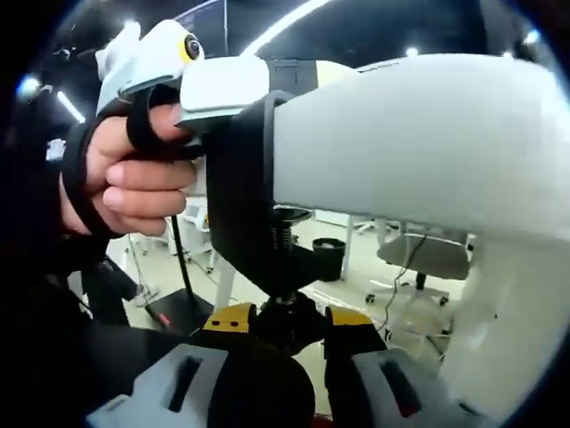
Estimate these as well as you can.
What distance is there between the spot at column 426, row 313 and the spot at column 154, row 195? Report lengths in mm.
1271

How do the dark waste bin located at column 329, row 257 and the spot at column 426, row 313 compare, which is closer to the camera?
spot at column 426, row 313

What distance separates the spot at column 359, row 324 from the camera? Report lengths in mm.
76

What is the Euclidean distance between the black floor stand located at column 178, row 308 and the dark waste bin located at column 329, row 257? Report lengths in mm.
1130

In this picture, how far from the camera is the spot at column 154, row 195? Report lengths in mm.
86

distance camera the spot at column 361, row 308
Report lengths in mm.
1028

